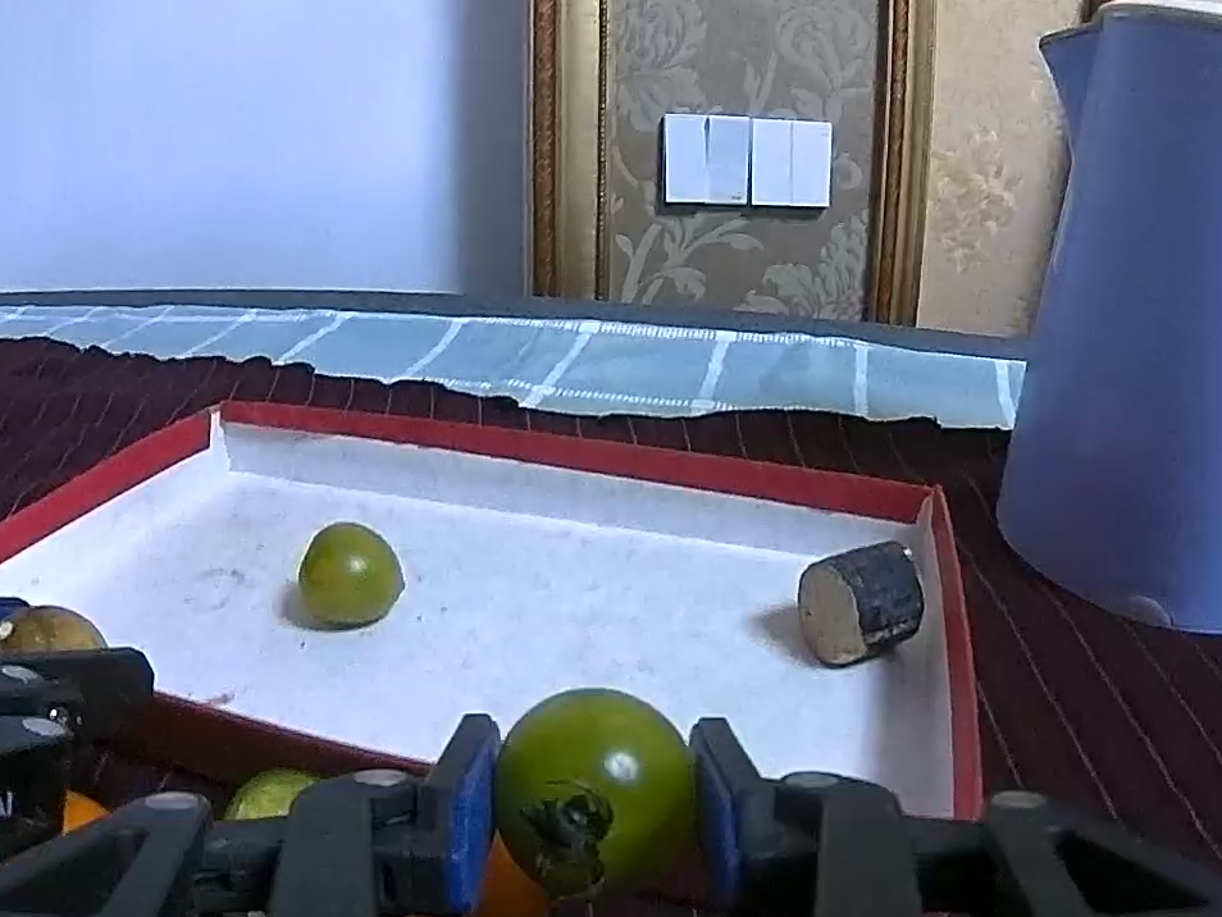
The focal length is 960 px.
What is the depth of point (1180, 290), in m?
0.286
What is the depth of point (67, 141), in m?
0.926
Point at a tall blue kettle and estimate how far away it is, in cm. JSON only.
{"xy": [1190, 446], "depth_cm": 29.6}
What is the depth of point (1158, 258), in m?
0.289
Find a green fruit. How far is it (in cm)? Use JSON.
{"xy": [593, 798], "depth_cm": 12.0}
